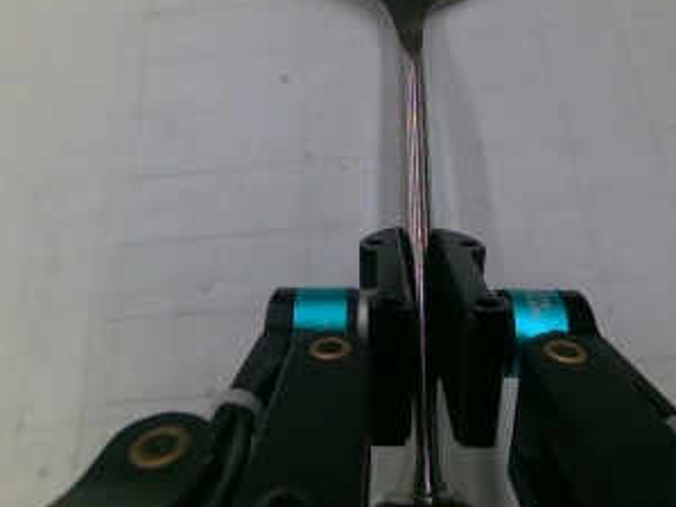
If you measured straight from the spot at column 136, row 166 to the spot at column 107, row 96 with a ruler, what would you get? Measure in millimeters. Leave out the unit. 27
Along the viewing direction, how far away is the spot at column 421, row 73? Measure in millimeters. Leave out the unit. 138
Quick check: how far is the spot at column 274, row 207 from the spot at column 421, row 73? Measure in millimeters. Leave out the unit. 57
